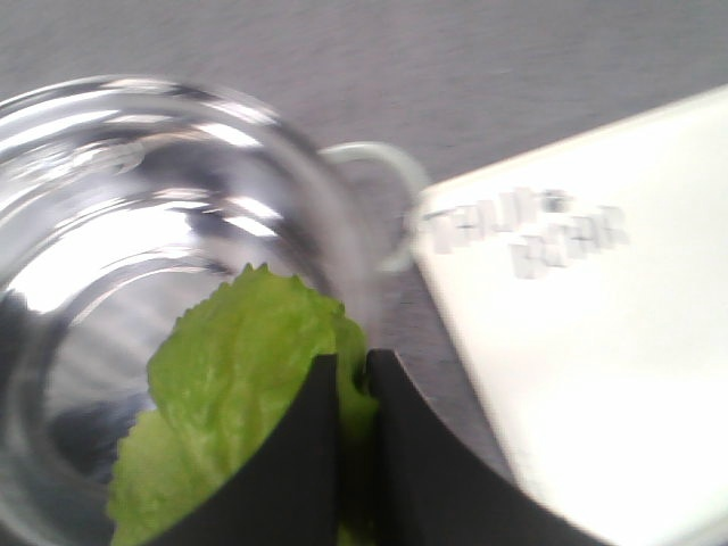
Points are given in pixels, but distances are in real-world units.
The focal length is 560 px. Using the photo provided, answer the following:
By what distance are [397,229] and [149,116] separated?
182 millimetres

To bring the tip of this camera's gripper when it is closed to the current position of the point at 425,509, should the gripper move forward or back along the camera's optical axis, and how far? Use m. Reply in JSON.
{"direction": "back", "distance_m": 0.056}

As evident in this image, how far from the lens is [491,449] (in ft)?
1.118

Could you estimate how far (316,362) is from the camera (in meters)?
0.109

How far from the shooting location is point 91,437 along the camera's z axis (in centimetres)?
29.6

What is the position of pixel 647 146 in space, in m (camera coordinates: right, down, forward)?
(0.219, -0.076, 0.419)

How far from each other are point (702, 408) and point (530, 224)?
0.153 m

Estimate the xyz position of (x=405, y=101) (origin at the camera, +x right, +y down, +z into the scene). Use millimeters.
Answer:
(43, -114, 437)

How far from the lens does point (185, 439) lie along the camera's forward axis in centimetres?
10.6

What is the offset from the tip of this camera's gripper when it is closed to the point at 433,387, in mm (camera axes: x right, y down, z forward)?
(52, 57, 234)

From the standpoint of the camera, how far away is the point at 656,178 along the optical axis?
41.0 centimetres

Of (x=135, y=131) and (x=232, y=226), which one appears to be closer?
(x=135, y=131)

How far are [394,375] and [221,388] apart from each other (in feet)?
0.112

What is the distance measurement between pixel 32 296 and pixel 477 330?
10.37 inches

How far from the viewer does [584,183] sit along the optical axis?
0.407 m

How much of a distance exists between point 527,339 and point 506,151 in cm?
14.2

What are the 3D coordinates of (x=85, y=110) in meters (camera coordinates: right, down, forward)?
(-0.128, -0.067, 0.274)

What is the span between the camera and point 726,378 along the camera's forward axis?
357mm

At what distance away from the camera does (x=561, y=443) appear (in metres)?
0.340

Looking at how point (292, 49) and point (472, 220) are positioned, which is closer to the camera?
point (472, 220)

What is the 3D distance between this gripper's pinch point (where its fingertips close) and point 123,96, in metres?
0.216

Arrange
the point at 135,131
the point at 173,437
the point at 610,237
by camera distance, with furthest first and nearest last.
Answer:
1. the point at 610,237
2. the point at 135,131
3. the point at 173,437

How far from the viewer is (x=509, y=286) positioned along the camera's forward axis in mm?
377

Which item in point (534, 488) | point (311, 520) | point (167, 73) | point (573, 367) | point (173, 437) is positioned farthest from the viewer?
point (167, 73)

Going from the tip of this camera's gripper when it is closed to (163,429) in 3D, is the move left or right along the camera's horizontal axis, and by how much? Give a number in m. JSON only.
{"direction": "left", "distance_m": 0.036}

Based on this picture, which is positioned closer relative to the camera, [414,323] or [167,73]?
[414,323]

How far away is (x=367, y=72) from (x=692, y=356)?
30.4 centimetres
